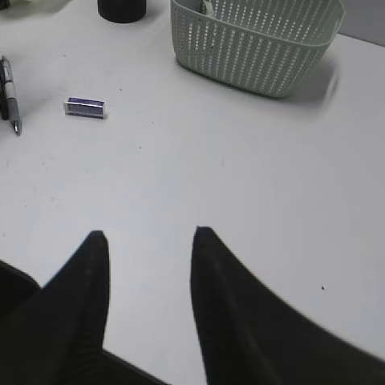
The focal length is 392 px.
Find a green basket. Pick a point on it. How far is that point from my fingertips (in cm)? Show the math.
Where the fingertips would meet: pixel (152, 260), depth ≈ 12.1 cm
Green basket: pixel (259, 40), depth ≈ 44.6 cm
Forward = object depth - fingertip depth = 44.6 - 12.1 = 32.5 cm
Right of the fingertips ≈ 11.7 cm
Down from the fingertips ≈ -18.0 cm
Straight-line distance = √(forward² + right² + down²) = √(32.5² + 11.7² + (-18.0)²) = 39.0 cm
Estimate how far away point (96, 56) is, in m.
0.545
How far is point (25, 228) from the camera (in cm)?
37.2
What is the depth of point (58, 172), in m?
0.416
